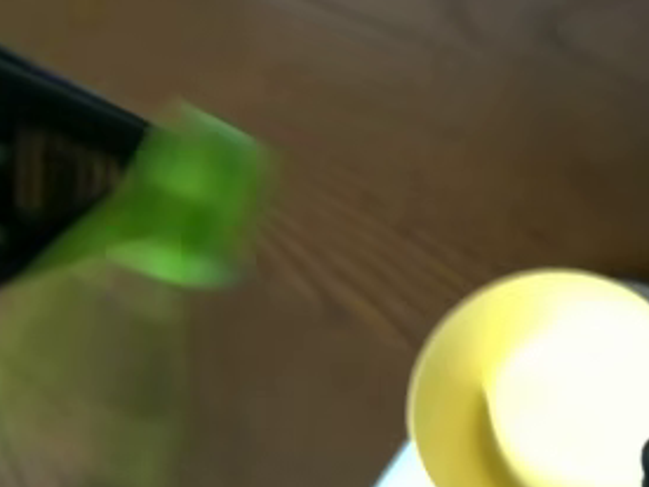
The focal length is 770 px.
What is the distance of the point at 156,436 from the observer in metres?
0.54

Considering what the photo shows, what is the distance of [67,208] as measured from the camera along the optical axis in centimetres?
19.9

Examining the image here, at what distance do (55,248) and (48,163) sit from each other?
2.3 centimetres

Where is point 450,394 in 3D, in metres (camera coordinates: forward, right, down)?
(0.373, 0.059, 0.073)

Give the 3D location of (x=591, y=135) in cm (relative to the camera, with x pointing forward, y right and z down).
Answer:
(47.8, 15.9, -6.5)

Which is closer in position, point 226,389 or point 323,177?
point 226,389

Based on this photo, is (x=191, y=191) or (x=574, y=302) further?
(x=574, y=302)

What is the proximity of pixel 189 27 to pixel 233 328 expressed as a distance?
372 millimetres

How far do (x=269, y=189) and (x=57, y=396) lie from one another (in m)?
0.25

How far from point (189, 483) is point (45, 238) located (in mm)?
347

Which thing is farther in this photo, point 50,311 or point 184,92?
point 184,92

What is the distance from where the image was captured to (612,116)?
0.48 m

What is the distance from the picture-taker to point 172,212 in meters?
0.20

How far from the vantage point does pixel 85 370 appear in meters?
0.61

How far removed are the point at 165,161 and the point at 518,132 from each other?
1.144ft

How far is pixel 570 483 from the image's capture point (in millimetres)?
346

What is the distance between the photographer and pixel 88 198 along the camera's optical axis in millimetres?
202

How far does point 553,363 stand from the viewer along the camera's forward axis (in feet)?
1.23

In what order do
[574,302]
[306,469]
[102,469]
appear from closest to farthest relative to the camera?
[574,302], [306,469], [102,469]

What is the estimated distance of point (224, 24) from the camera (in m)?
0.75

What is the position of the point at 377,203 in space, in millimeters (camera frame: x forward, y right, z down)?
(538, 35, -27)

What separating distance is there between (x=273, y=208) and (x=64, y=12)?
513 mm

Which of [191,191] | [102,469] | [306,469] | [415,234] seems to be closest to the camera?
[191,191]
